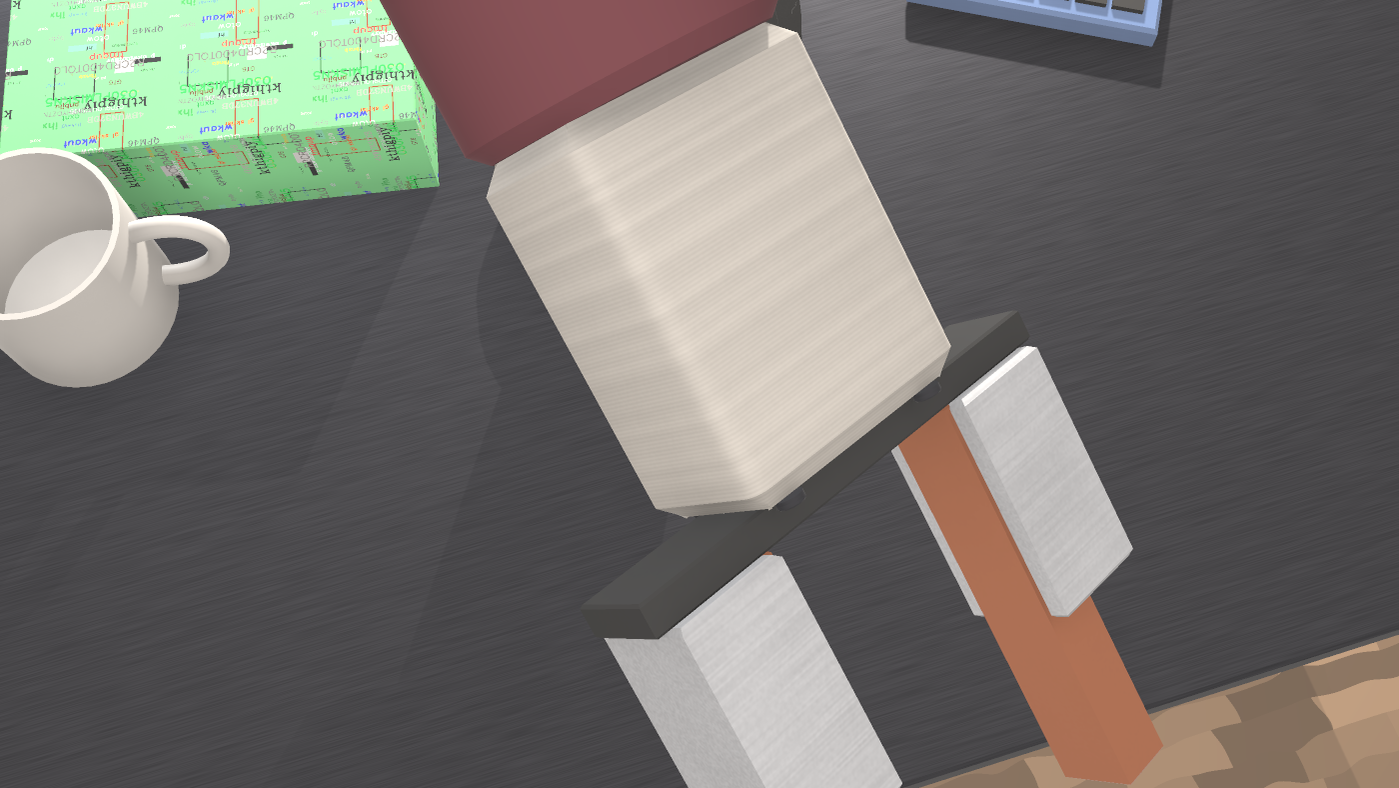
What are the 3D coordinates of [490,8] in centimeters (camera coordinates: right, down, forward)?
(-2.9, -5.3, 19.9)

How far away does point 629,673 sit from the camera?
0.224 metres

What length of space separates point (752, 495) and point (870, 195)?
54 mm

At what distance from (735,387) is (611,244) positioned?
28 millimetres

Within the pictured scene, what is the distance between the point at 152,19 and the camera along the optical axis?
70.1cm

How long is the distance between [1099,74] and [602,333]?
1.973ft

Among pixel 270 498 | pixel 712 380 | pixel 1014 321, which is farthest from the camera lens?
pixel 270 498

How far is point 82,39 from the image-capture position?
2.287ft

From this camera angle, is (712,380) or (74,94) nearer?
(712,380)

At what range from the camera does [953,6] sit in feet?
2.517

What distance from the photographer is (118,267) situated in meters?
0.646

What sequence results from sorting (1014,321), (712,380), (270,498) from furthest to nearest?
(270,498) > (1014,321) > (712,380)

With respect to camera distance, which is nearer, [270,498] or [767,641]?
[767,641]

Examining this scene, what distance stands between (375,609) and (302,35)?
0.903 feet

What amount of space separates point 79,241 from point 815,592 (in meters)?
0.402

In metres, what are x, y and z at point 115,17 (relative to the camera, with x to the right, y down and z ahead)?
(-0.282, -0.181, 0.702)

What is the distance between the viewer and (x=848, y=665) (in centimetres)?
64.2

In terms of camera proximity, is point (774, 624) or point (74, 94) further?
point (74, 94)

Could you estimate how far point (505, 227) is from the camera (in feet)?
0.736

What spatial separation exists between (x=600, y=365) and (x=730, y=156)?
0.124 feet

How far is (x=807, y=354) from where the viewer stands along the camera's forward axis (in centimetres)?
22.0

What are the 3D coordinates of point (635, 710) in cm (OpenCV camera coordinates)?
(-2.8, 13.8, 63.6)

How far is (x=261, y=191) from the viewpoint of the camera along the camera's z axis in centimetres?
72.1
